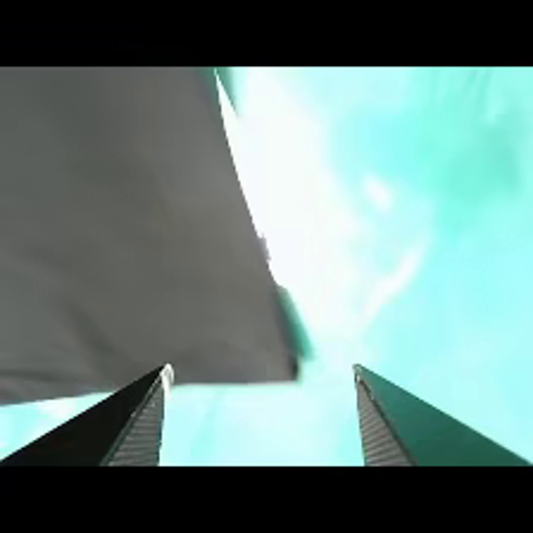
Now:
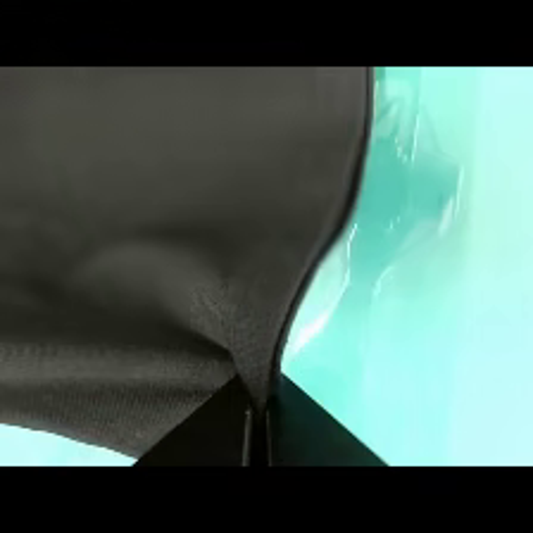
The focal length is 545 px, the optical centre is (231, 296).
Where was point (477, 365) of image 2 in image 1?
[495, 294]
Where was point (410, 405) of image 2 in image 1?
[437, 357]
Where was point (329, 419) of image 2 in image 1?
on the gripper
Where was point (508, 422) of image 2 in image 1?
out of view
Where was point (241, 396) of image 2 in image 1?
on the gripper
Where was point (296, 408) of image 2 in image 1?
on the gripper
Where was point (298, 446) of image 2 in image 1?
on the gripper
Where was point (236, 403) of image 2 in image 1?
on the gripper
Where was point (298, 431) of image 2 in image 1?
on the gripper
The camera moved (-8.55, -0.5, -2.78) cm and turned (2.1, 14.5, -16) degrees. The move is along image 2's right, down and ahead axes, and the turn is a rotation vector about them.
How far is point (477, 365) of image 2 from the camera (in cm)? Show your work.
Match in image 1: (495, 294)
Lens distortion: small
Without the rotation = (495, 294) rotated by (-2.1, -14.5, 16) degrees = (331, 362)
Shift in x = 331 - 477 = -146 px
Pixels from centre = 331 - 231 = 100 px
Depth = (focal length × move right - pixels from centre × move ahead) / shift = (545 × (-8.55) - 100 × (-2.78)) / (-146) = (-4659.75 - (-278)) / (-146) = -4381.75 / (-146) = 30.0 cm
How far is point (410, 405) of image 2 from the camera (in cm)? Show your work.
Match in image 1: (437, 357)
Lens distortion: small
Without the rotation = (437, 357) rotated by (-2.1, -14.5, 16) degrees = (267, 407)
Shift in x = 267 - 410 = -143 px
Pixels from centre = 267 - 231 = 36 px
Depth = (focal length × move right - pixels from centre × move ahead) / shift = (545 × (-8.55) - 36 × (-2.78)) / (-143) = (-4659.75 - (-100.08)) / (-143) = -4559.67 / (-143) = 31.9 cm
